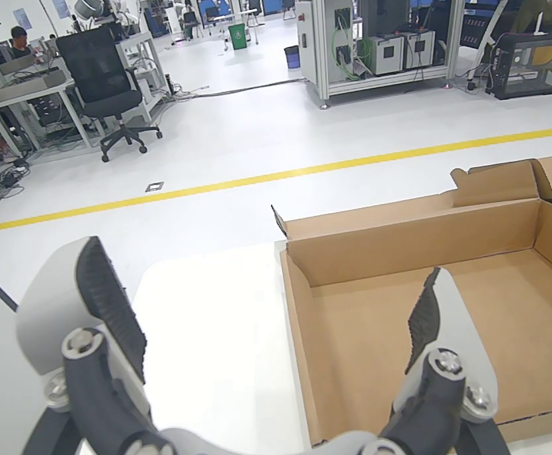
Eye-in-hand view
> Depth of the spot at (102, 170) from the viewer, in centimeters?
273.7 centimeters
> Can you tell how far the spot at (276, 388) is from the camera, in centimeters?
31.0 centimeters
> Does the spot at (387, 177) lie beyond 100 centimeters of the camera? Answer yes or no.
yes
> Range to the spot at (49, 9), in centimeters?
416.8 centimeters
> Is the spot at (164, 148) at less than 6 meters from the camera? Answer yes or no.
yes
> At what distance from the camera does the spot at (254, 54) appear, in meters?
5.426 meters
